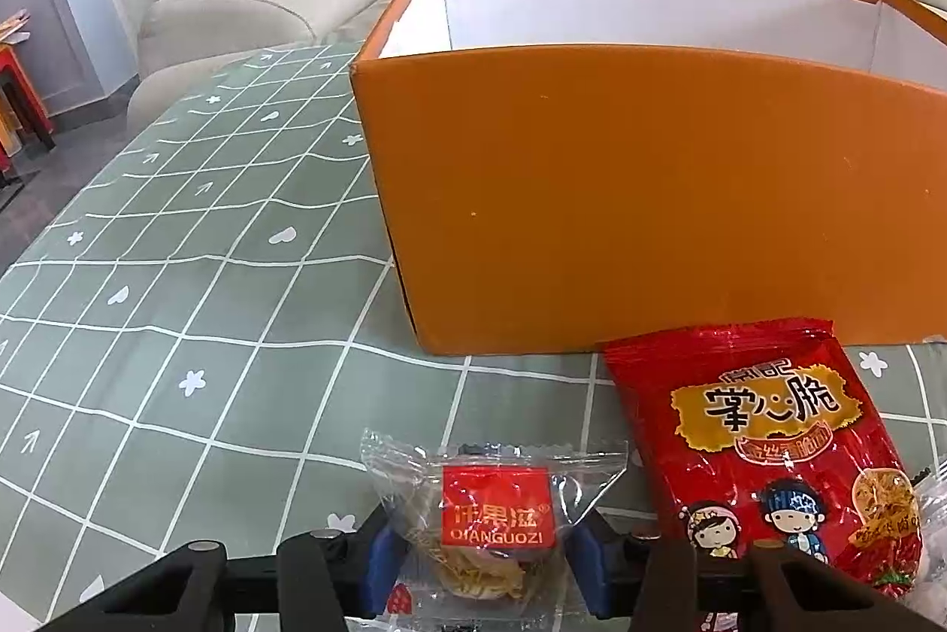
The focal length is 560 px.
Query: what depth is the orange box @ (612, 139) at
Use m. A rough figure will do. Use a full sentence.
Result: The orange box @ (612, 139) has a depth from the camera of 0.13 metres.
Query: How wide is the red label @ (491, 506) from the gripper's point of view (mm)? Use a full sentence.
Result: To grasp the red label @ (491, 506), the gripper must open about 25 millimetres.
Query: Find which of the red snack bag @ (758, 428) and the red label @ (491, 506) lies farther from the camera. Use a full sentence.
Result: Between the red snack bag @ (758, 428) and the red label @ (491, 506), the greater distance from the camera belongs to the red snack bag.
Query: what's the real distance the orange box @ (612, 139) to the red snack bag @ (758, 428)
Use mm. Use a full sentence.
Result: The vector from the orange box @ (612, 139) to the red snack bag @ (758, 428) has a length of 92 millimetres.
